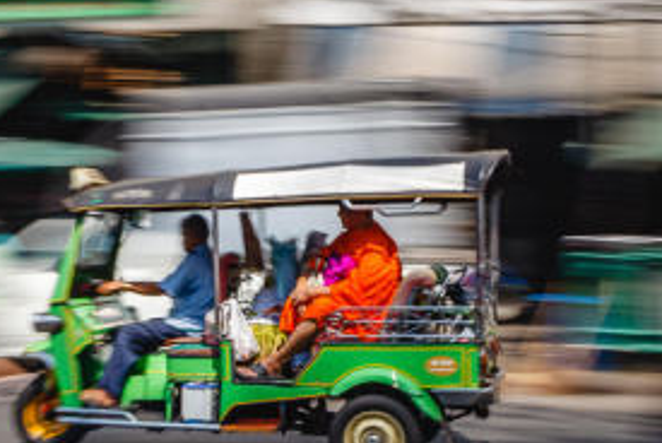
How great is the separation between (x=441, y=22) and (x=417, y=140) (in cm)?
126

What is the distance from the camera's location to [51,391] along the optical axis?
7150 mm

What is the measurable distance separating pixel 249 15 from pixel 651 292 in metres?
4.53

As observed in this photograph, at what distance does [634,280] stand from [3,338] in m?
4.98

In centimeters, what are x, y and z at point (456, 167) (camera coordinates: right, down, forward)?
(65, -28, 630)

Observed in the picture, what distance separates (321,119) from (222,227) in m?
1.48

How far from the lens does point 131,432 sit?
25.9 feet

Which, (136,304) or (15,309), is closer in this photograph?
(136,304)

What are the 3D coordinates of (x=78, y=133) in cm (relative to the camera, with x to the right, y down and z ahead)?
(-243, -84, 1130)

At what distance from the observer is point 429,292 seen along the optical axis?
21.8 feet

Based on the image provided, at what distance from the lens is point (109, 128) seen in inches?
437

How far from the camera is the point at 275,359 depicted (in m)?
6.53

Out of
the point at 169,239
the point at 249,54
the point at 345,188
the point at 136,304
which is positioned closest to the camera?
the point at 345,188

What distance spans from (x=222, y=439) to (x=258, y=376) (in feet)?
4.15

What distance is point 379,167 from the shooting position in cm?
637

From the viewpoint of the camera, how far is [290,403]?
21.6 feet

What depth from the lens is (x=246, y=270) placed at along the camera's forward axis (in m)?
7.38

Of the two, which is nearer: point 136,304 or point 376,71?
point 136,304

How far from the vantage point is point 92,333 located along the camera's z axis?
688cm

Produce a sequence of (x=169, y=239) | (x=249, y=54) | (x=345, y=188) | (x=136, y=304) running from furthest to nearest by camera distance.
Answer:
(x=249, y=54), (x=169, y=239), (x=136, y=304), (x=345, y=188)

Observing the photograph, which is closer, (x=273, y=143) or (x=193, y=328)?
(x=193, y=328)

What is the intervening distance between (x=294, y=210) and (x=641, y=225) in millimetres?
3405

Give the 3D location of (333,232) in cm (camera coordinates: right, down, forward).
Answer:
(1, 9, 942)
